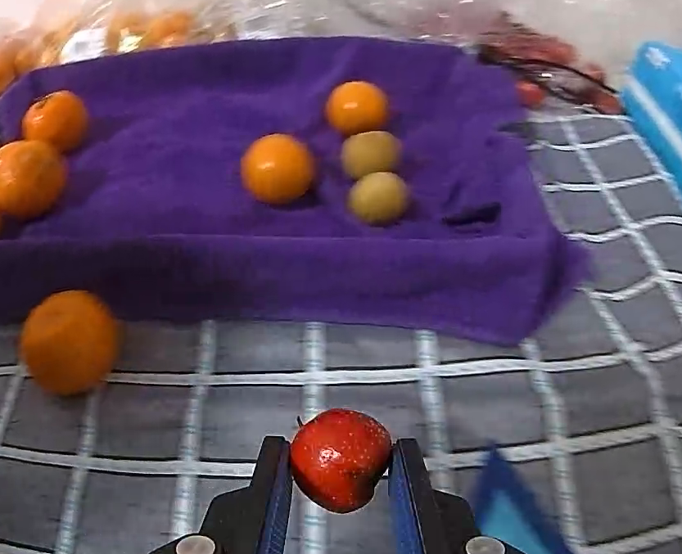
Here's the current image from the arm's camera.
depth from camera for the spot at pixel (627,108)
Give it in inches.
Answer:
11.7 in
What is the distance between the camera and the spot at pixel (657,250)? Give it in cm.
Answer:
21.6 cm
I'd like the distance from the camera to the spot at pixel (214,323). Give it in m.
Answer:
0.197 m
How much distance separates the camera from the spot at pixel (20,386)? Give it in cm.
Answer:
17.5 cm
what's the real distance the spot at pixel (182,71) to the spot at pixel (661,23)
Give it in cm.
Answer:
40.3 cm
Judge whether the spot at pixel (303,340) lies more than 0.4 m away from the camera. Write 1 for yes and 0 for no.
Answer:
0
